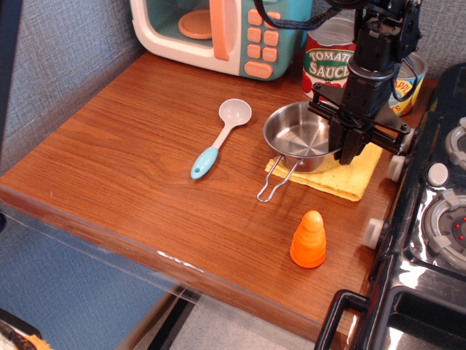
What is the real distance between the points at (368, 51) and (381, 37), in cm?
1.7
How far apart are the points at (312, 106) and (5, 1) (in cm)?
35.8
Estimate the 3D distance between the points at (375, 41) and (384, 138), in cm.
9.5
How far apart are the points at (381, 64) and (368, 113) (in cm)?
5.1
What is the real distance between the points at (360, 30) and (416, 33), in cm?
4.7
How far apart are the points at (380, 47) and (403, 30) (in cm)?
2.4
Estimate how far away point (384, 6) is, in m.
0.317
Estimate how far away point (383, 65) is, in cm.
37.2
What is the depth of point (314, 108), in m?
0.456
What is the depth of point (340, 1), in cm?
28.6
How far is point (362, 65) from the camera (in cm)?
38.3
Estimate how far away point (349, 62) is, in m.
0.390
